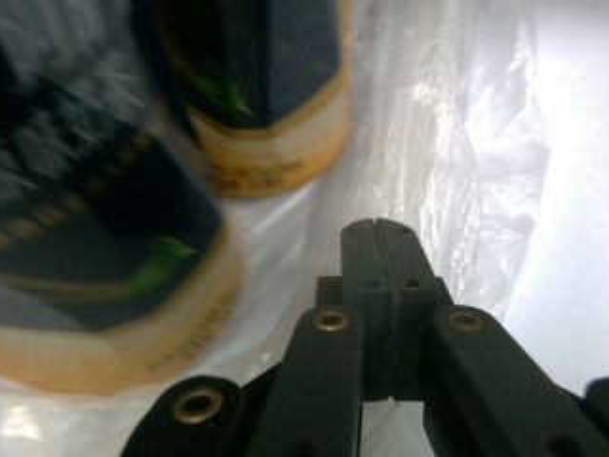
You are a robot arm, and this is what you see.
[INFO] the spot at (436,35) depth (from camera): 0.16m
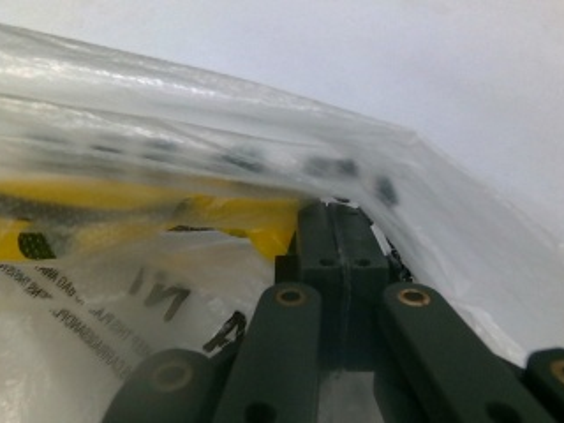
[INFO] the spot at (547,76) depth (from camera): 0.13m
